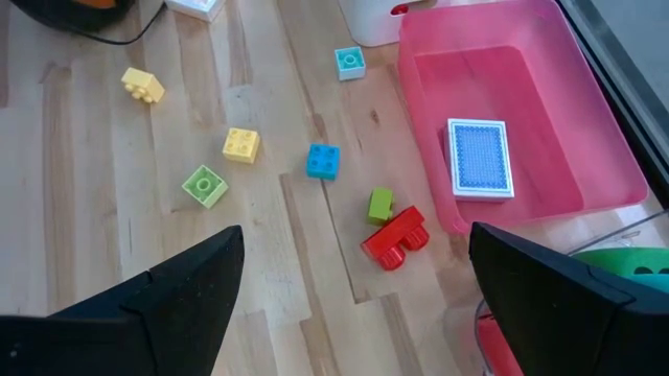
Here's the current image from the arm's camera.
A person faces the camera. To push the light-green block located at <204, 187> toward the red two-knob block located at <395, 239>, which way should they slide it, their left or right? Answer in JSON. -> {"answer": "left"}
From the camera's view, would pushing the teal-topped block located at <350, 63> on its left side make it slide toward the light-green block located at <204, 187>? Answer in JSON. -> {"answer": "no"}
